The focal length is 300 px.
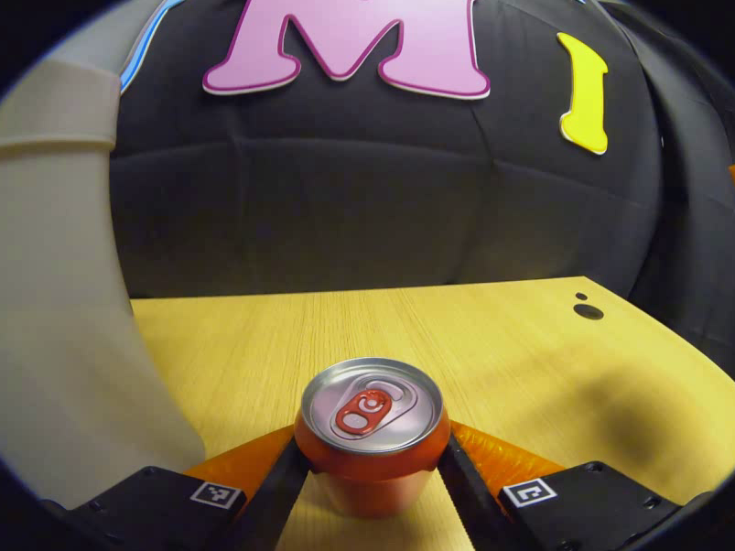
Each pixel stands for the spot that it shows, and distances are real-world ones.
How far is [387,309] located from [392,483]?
33.5 centimetres

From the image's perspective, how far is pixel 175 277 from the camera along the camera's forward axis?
394 millimetres

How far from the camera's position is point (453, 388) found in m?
0.269

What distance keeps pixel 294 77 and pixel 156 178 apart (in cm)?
22.4

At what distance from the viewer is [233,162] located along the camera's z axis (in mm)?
312

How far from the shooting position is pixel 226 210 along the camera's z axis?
0.349m

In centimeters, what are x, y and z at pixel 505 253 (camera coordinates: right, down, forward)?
(24.0, -4.7, 46.9)

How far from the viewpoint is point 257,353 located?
31.6 cm

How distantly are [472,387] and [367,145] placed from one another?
1.110 ft

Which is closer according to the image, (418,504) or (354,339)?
(418,504)

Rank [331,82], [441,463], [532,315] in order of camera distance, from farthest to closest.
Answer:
[532,315] → [331,82] → [441,463]

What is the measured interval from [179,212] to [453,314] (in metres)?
0.420

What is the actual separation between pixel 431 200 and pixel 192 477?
411 millimetres

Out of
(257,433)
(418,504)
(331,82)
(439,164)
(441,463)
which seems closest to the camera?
(441,463)

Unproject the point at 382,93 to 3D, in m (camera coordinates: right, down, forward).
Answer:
(0.016, -0.252, 0.293)

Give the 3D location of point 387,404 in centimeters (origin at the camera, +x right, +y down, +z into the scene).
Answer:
(0.8, 5.6, 10.2)

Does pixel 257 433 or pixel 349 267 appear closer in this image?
pixel 257 433

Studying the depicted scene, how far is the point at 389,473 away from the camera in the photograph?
3.29 inches

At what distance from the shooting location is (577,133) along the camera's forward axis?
34.5 cm

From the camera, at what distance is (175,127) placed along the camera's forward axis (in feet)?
0.861

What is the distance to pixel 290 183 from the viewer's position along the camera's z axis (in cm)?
34.6

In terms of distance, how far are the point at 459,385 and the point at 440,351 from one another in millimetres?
64

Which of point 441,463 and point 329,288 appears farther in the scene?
point 329,288
